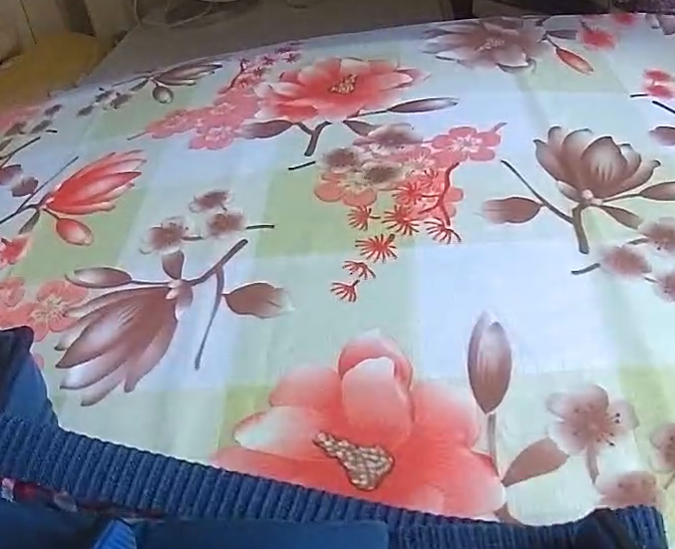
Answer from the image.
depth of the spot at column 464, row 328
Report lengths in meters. 0.188 m.
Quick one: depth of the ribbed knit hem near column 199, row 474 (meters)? 0.143 m.
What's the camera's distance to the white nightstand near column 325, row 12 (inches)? 31.9 in.
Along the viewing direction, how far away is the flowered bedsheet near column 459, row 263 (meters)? 0.209 m.
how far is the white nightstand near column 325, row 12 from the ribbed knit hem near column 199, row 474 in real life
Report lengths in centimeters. 78.4 cm.
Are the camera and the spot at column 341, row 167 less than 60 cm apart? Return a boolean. True
